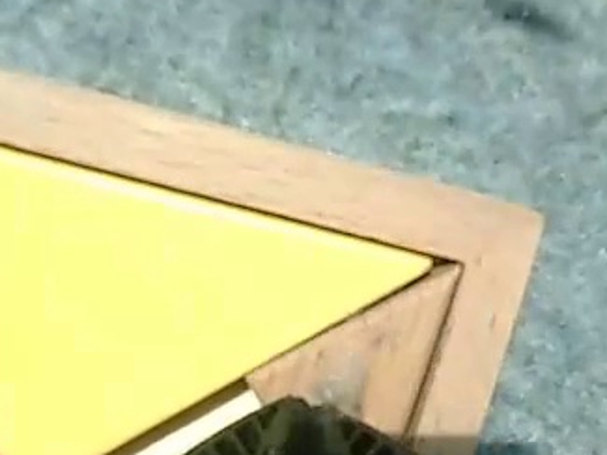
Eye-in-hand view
> Give me the depth of the surface at (14, 364). Use millimetres. No need to be exact.
123mm.
> What's the length of the vector from the surface at (458, 40) to the surface at (497, 304), in millimetres? No need to be exact.
38mm.
> How far apart, point to point, are the surface at (277, 49) and the surface at (122, 124), in millimetres? No need to be exact.
24mm.
> How distant is the surface at (350, 342) from the surface at (14, 364), in millimetres? No need to be exact.
48mm.
> how far away is the surface at (350, 342) from the camera in this shot
Use millimetres. No need to be exact.
121mm.
> What's the distance to the surface at (497, 304) from the camera position, in millimetres? No need to be exact.
117mm.
> Give me the range from the camera to the surface at (122, 124). Use millimetres. No need to be exact.
117mm.
